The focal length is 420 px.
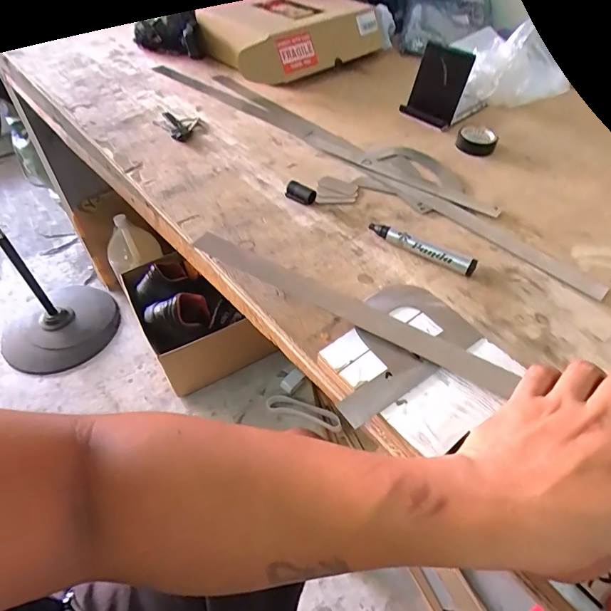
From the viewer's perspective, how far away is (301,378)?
116.7cm

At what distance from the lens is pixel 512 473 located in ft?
0.769

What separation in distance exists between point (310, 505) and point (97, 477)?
0.374 ft

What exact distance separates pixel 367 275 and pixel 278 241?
0.105 meters

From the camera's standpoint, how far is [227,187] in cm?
52.2

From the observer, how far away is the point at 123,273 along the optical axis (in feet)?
4.154

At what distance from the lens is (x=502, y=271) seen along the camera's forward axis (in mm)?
433

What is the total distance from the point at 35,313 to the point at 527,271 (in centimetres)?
142.6

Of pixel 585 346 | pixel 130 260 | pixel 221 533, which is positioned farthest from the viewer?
pixel 130 260

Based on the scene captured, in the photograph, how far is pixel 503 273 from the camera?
16.93 inches

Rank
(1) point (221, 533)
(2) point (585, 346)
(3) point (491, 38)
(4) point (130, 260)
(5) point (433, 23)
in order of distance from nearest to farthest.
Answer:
(1) point (221, 533) < (2) point (585, 346) < (3) point (491, 38) < (5) point (433, 23) < (4) point (130, 260)

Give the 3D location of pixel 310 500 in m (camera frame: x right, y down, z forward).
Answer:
(0.003, 0.107, 0.230)

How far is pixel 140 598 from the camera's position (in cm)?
36.9

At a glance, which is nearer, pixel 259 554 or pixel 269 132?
pixel 259 554

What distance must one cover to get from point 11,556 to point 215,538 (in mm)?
92

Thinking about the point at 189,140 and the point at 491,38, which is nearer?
the point at 189,140

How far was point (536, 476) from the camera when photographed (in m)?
0.230

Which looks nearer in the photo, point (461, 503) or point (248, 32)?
point (461, 503)

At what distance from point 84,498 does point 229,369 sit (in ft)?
3.284

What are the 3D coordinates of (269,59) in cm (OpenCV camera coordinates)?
(-5.3, -36.2, 61.8)

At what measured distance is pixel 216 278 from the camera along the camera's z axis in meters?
0.556

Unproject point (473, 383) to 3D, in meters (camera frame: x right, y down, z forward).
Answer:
(0.132, 0.061, 0.330)

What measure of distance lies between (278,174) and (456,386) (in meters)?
0.345
